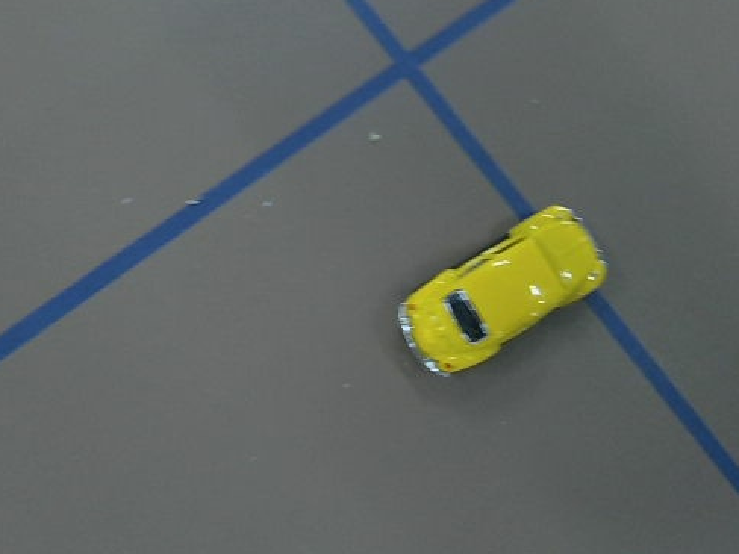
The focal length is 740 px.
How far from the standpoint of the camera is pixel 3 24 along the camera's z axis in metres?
0.394

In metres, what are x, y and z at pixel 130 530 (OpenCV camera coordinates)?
(-0.112, 0.119, 0.350)

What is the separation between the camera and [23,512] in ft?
1.137

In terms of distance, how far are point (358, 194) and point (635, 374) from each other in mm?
175

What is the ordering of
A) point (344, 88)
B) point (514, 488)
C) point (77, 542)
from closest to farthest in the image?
point (77, 542)
point (514, 488)
point (344, 88)

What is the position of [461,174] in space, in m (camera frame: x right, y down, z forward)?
(0.049, -0.055, 0.398)

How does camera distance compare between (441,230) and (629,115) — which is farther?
(629,115)

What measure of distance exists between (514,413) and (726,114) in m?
0.217

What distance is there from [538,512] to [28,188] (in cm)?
30.4

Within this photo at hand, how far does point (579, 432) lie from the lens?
0.379 metres

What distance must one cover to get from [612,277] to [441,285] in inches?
3.80

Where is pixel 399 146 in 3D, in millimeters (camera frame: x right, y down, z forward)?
(16, -70, 399)

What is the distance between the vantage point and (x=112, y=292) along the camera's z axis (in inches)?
14.57

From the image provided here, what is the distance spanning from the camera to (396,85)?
0.406 m

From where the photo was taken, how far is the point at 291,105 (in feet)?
1.303

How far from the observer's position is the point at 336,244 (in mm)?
385

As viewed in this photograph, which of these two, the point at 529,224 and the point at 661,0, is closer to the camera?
the point at 529,224

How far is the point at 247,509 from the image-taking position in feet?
1.169

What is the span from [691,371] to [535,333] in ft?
0.291

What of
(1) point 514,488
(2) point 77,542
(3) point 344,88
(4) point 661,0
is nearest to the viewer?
(2) point 77,542

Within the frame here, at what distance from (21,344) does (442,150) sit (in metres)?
0.233

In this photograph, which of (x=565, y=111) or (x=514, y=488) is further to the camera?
(x=565, y=111)

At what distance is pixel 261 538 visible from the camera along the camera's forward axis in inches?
13.96
